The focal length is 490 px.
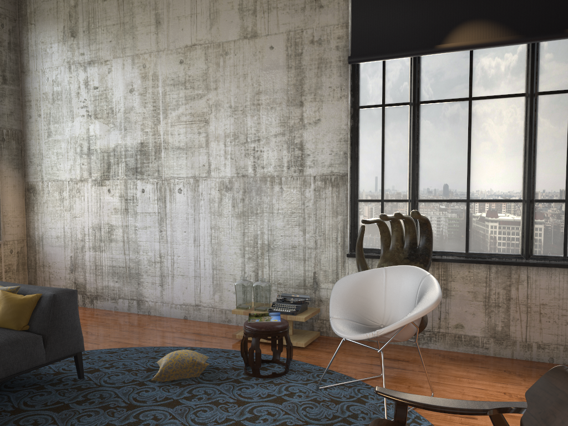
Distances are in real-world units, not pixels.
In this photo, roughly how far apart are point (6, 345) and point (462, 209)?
4333 mm

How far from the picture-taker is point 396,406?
2639 mm

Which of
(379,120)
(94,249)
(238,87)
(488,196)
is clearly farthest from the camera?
(94,249)

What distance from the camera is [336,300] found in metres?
4.16

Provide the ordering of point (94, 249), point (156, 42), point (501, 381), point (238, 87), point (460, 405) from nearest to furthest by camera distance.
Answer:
point (460, 405), point (501, 381), point (238, 87), point (156, 42), point (94, 249)

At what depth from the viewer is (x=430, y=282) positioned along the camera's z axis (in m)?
3.81

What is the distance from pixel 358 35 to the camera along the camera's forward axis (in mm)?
5328

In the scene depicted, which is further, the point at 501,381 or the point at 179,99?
the point at 179,99

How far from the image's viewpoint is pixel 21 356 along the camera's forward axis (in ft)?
12.5

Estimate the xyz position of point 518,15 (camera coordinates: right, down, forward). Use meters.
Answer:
(2.23, -2.03, 4.68)

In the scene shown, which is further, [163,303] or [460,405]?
[163,303]

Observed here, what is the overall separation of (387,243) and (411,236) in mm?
270

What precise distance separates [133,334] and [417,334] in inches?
136

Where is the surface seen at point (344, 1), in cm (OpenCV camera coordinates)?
(66, -249, 538)

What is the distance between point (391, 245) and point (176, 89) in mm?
3459

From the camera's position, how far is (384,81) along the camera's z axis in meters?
5.35

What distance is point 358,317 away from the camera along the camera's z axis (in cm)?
412

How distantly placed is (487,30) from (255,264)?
3542 millimetres

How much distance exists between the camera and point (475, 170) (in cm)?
504

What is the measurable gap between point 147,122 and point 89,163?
1185mm

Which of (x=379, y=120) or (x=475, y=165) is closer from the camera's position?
(x=475, y=165)

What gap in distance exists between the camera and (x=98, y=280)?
23.3 ft

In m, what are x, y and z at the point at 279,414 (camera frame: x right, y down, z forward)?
(-0.03, 1.38, 3.65)
